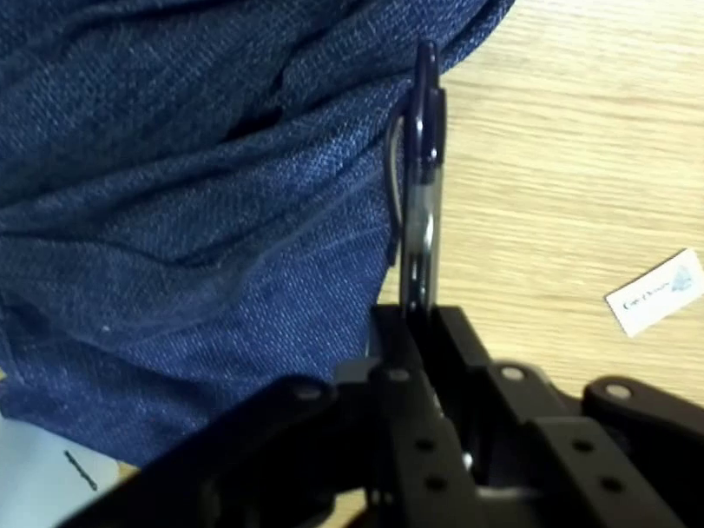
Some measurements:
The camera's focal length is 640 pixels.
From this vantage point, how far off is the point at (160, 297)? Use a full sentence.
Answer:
The camera sees the point at (160, 297) at a depth of 31.4 cm.
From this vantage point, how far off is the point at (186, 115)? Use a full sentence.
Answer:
The camera sees the point at (186, 115) at a depth of 26.0 cm.
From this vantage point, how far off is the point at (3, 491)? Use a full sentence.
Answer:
The camera sees the point at (3, 491) at a depth of 35.3 cm.
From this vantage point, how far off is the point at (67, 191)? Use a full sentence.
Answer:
The camera sees the point at (67, 191) at a depth of 29.0 cm.
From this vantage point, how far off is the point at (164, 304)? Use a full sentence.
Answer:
The camera sees the point at (164, 304) at a depth of 31.9 cm.
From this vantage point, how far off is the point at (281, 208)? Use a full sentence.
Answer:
The camera sees the point at (281, 208) at a depth of 30.2 cm.
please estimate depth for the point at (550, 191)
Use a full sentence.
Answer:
Relative to the camera, the point at (550, 191) sits at a depth of 39.0 cm.
